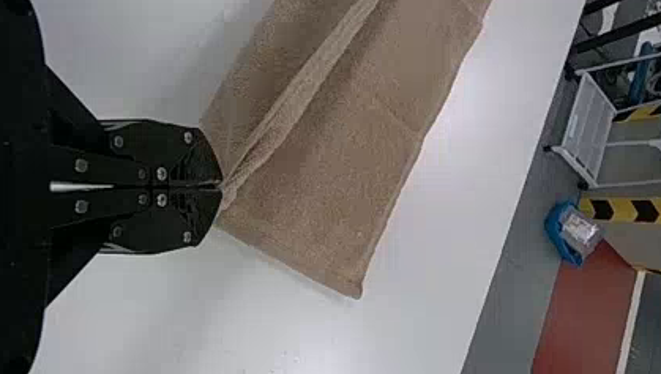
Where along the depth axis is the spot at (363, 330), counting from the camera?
About 0.35m.

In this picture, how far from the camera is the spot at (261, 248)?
About 0.31m.

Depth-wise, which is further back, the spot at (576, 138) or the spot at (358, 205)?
The spot at (576, 138).

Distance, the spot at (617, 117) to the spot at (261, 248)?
About 2.57m.

